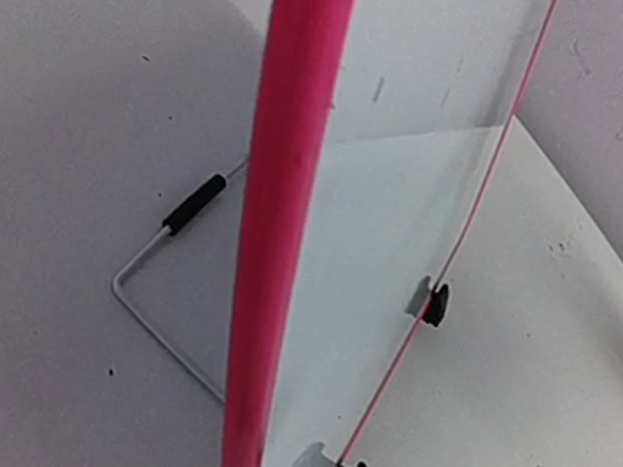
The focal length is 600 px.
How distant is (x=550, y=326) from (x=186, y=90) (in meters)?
0.37

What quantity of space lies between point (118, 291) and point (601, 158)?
634 mm

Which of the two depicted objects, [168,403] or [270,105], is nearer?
[270,105]

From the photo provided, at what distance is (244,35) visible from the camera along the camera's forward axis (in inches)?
18.74

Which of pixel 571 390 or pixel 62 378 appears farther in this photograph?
pixel 571 390

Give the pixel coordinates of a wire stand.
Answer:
[195,205]

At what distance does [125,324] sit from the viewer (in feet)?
0.94

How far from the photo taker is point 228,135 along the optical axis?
401 millimetres

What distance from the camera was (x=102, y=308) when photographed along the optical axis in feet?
0.93

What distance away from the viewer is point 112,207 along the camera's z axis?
0.32 m

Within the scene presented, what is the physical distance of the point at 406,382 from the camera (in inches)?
14.62

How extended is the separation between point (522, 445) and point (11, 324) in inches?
13.77

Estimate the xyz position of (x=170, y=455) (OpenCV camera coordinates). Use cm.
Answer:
(-6.8, 10.3, 26.3)

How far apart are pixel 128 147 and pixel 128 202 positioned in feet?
0.13

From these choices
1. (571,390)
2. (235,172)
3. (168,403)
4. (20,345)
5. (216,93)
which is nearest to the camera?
(20,345)

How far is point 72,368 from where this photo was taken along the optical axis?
0.848ft

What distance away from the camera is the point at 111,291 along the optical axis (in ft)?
0.96

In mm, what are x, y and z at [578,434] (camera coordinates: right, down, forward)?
(224, 170, 448)
